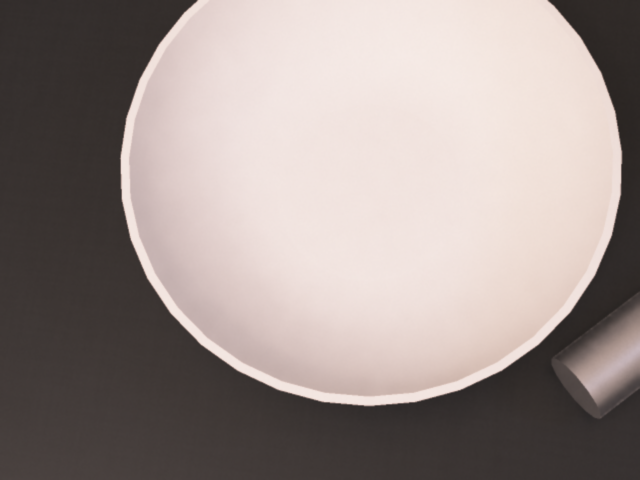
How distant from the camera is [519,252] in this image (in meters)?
0.429

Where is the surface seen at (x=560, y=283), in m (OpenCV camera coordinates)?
(0.084, 0.015, 0.405)

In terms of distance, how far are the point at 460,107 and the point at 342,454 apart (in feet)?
0.467

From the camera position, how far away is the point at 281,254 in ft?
1.451

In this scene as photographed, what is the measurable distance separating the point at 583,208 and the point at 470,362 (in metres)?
0.070

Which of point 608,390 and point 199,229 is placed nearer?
point 608,390

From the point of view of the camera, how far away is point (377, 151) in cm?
45.2

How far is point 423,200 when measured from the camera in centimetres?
44.6

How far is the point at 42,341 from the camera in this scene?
1.451 feet

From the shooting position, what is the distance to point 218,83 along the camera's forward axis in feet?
1.466

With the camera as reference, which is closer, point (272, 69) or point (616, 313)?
point (616, 313)

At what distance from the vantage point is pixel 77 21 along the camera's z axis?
479mm

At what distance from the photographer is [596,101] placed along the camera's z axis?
1.356 ft

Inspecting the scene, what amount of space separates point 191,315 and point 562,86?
0.161 m

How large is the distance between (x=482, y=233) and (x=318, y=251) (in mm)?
63

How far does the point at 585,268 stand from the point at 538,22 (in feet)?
0.316

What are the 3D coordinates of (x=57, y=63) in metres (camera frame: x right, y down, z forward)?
(-0.108, -0.073, 0.474)

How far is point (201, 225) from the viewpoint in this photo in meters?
0.435

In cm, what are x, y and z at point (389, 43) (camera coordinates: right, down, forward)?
(2.8, -7.8, 45.7)

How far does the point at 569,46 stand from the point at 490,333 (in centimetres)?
10.8
